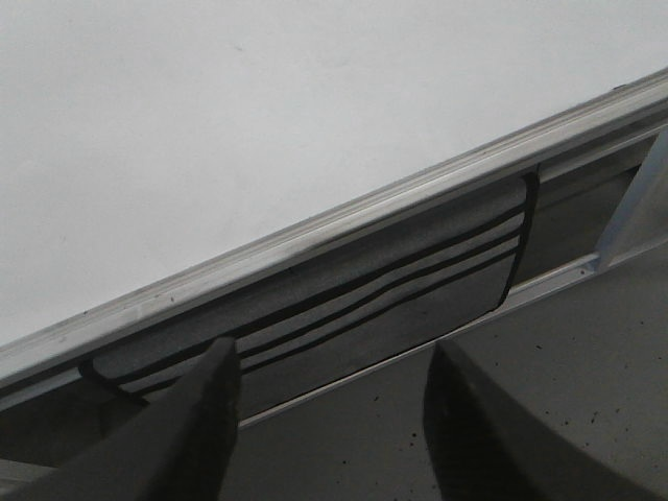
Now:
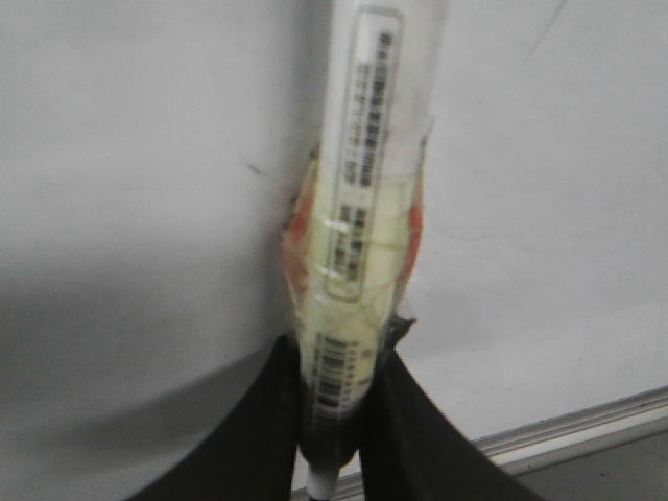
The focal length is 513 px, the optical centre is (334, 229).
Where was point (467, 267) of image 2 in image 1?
[346, 80]
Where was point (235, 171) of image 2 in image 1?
[233, 50]
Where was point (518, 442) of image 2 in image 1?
[420, 184]
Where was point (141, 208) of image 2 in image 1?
[203, 72]
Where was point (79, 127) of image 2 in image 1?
[177, 43]
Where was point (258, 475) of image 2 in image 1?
on the gripper
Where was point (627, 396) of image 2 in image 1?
[477, 149]
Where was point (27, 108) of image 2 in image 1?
[160, 39]
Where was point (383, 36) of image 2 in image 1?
out of view
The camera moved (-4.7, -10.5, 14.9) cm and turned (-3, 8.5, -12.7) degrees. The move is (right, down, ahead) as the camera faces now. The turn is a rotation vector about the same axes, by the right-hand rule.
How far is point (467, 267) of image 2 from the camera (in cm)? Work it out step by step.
Match in image 1: (346, 80)
Lens distortion: small
Corrected for the turn = (346, 80) rotated by (3, -8.5, 12.7) degrees = (306, 48)
Parallax in y = 48 − 267 = -219 px
Pixels from centre = 48 − 229 = -181 px
Depth = (focal length × move down − pixels from centre × move ahead) / parallax = (513 × (-10.5) − (-181) × 14.9) / (-219) = (-5386.5 − (-2696.9)) / (-219) = -2689.6 / (-219) = 12.3 cm
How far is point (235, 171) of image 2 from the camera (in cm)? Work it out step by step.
Match in image 1: (233, 50)
Lens distortion: small
Corrected for the turn = (233, 50) rotated by (3, -8.5, 12.7) degrees = (197, -15)
Parallax in y = -15 − 171 = -186 px
Pixels from centre = -15 − 229 = -244 px
Depth = (focal length × move down − pixels from centre × move ahead) / parallax = (513 × (-10.5) − (-244) × 14.9) / (-186) = (-5386.5 − (-3635.6)) / (-186) = -1750.9 / (-186) = 9.4 cm
